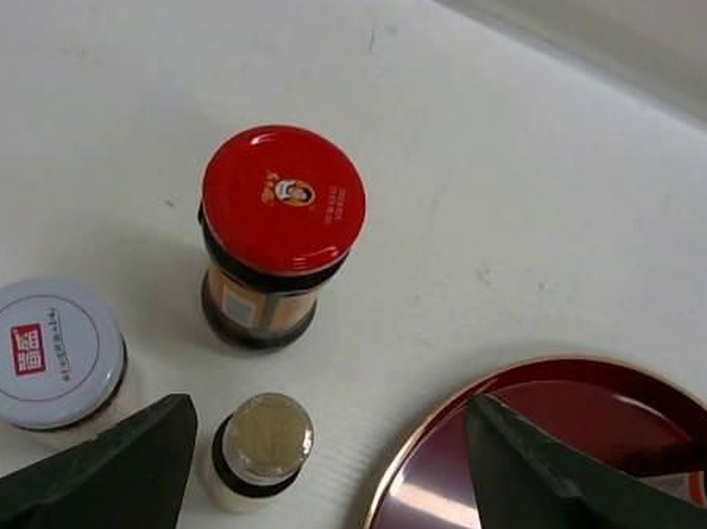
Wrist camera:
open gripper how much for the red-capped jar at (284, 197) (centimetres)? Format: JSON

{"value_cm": 6.1}

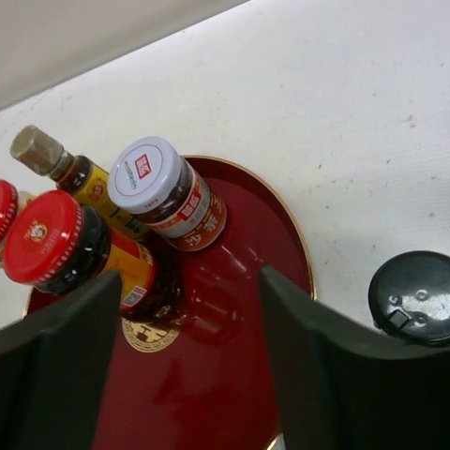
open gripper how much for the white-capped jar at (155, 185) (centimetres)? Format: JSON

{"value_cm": 5.7}

